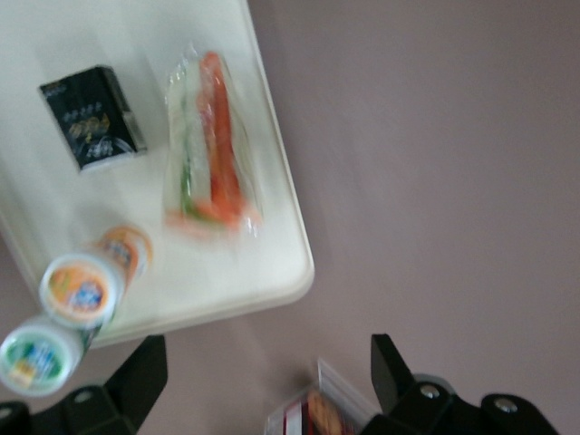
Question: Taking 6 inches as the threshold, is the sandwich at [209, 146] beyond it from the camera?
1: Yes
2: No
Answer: 1: Yes

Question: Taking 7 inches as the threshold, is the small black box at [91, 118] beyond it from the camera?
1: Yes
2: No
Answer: 1: Yes

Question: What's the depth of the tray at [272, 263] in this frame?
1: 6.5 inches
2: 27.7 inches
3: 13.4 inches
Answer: 3: 13.4 inches

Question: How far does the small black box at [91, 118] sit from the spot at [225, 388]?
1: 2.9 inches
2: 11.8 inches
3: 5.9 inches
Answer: 2: 11.8 inches

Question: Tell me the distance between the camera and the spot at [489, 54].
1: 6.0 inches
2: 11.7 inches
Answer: 2: 11.7 inches

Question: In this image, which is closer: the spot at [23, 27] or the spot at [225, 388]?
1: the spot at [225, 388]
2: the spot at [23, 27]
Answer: 2: the spot at [23, 27]

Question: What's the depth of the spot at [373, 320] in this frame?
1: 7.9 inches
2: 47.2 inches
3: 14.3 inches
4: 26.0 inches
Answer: 3: 14.3 inches

